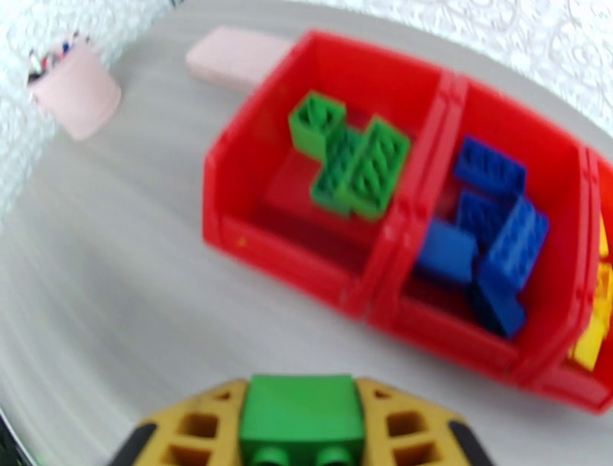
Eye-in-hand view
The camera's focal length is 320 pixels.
If you guide a person sharing the camera's view toward the blue brick at <483, 167> by clock directions, with 12 straight ahead, is it closer to 3 o'clock or 9 o'clock?
3 o'clock.
Shifting the blue brick at <483, 167> which way, left or right in the camera view, would widen the horizontal gap between it and the small green brick at <318, 119>?
Right.
If a printer prints this photo starting from its bottom edge, which of the small green brick at <318, 119> or the blue lego at <509, 260> gets printed first?
The blue lego.
If you spun the picture half a turn, which of the blue brick at <483, 167> or the blue lego at <509, 260> would sit higher in the frame?
The blue lego.
To push the blue lego at <509, 260> away from the small green brick at <318, 119>, which side of the blue lego at <509, 260> does my hand go on, right or left, from the camera's view?
Left.
